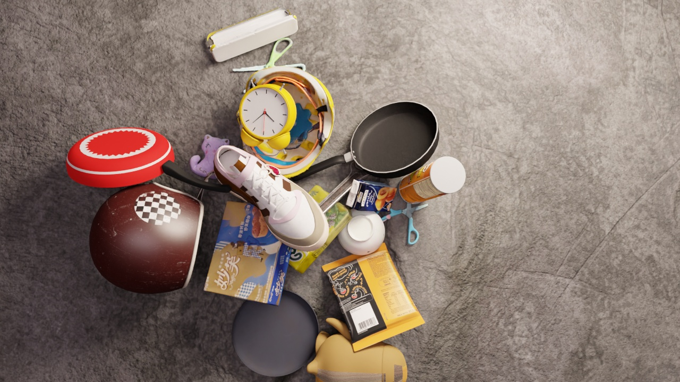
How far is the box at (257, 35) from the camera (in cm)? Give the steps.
Edge pixels: (209, 50), (296, 17)
Real size across the line of sight ≈ 21.6 cm
Size in the image = sqrt((296 - 209)^2 + (50 - 17)^2) = 93 px
Focal length ≈ 490 px
Distance from the camera = focal length * real size / size in the image = 490 * 21.6 / 93 = 113.8 cm
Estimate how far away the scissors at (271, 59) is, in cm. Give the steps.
Edge pixels: (232, 69), (305, 67)
Real size across the line of sight ≈ 17.5 cm
Size in the image = sqrt((305 - 232)^2 + (69 - 67)^2) = 73 px
Distance from the camera = focal length * real size / size in the image = 490 * 17.5 / 73 = 117.5 cm
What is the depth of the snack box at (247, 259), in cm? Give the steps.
Edge pixels: (252, 205), (231, 296)
Real size across the line of sight ≈ 20.5 cm
Size in the image = sqrt((252 - 231)^2 + (296 - 205)^2) = 93 px
Distance from the camera = focal length * real size / size in the image = 490 * 20.5 / 93 = 108.0 cm
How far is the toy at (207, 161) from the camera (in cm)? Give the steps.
Edge pixels: (218, 137), (197, 175)
Real size across the line of sight ≈ 9.9 cm
Size in the image = sqrt((218 - 197)^2 + (175 - 137)^2) = 43 px
Distance from the camera = focal length * real size / size in the image = 490 * 9.9 / 43 = 112.8 cm
